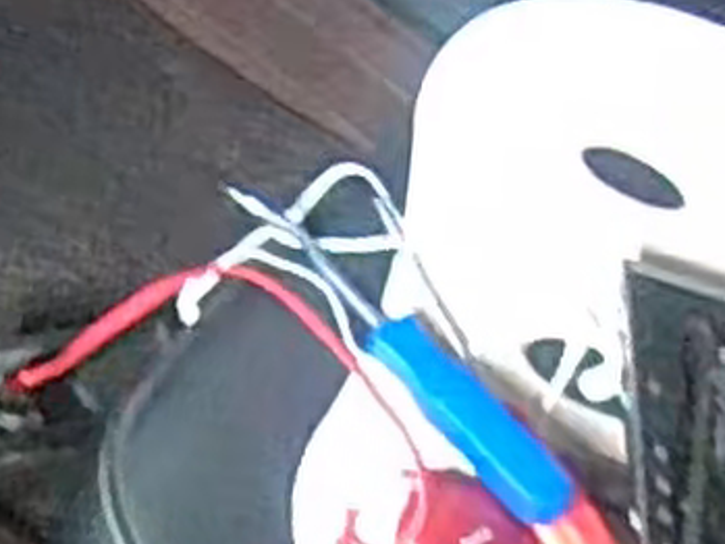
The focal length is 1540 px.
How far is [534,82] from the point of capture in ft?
2.277

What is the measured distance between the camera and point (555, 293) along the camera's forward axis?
678mm

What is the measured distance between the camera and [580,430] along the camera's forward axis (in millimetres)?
657

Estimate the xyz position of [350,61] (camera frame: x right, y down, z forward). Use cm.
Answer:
(-0.9, -15.1, 110.4)

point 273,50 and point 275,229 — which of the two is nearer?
point 275,229

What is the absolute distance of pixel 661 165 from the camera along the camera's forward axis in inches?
27.90

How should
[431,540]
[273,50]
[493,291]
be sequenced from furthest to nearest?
[273,50] → [493,291] → [431,540]

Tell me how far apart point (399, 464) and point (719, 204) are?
209 millimetres

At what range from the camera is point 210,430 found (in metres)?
0.655

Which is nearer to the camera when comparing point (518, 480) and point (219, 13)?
point (518, 480)

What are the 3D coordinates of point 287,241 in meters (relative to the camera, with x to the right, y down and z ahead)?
(-0.033, -0.013, 0.672)

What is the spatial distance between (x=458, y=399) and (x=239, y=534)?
10.7 cm

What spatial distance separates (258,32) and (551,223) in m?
0.489

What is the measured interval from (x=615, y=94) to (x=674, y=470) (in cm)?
17.7

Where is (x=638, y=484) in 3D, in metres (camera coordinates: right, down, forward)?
(0.109, 0.084, 0.627)

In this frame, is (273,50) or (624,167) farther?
(273,50)

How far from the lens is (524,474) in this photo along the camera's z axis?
61.4 cm

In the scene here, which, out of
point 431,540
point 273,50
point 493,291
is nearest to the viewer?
point 431,540

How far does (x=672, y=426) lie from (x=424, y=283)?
0.115 metres

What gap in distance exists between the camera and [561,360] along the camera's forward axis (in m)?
0.672

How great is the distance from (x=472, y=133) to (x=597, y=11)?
0.089 metres

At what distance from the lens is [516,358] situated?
0.663m

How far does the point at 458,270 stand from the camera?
0.668 metres
